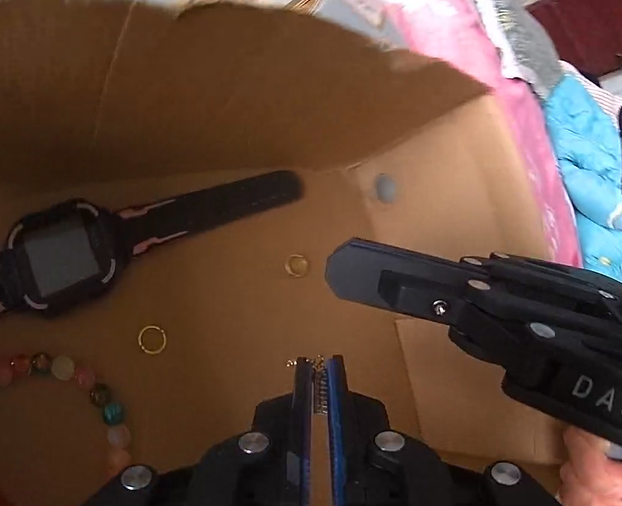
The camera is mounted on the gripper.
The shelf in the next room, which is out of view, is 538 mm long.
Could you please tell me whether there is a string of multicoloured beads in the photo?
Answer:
Yes, there is
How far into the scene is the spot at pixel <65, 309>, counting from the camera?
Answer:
12.3 cm
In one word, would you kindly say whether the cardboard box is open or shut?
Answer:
Open
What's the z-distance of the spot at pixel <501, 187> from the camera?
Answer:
17.4 cm
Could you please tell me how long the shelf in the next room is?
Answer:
The shelf in the next room is 538 mm long.
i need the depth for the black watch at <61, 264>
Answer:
12.1 cm
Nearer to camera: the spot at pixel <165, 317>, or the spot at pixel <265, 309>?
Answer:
the spot at pixel <165, 317>
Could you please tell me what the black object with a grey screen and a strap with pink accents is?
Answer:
A watch
